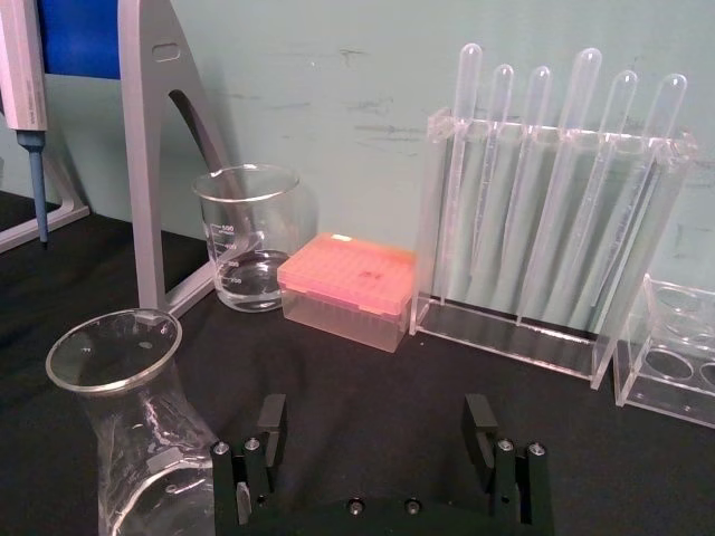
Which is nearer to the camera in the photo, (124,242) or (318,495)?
(318,495)

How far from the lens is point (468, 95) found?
0.319m

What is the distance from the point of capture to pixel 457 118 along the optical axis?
0.996 feet

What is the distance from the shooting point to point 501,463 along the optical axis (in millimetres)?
136

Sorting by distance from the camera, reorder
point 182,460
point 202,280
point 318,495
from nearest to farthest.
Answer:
point 182,460 → point 318,495 → point 202,280

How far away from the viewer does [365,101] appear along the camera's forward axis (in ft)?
1.231

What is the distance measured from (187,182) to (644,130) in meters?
0.442

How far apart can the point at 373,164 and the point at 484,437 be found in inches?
11.68

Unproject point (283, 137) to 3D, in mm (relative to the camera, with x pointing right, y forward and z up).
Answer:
(-69, 427, 127)

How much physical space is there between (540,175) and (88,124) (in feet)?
1.699

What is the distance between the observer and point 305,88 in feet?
1.288

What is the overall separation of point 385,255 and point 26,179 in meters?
0.585

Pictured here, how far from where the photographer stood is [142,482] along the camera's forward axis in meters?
0.176

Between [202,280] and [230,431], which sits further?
[202,280]

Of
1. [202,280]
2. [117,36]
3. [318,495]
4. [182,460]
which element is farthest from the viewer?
[202,280]

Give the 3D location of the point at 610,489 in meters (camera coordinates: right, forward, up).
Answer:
(0.156, 0.266, -0.135)

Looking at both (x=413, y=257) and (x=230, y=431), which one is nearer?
(x=230, y=431)

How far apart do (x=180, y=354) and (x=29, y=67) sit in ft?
0.849

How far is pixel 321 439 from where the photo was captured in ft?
0.981

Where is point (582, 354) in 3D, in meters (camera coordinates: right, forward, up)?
(0.189, 0.363, -0.072)

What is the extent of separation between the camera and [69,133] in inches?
21.84

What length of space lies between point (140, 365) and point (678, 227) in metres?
0.365

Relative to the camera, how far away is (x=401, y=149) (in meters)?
0.383
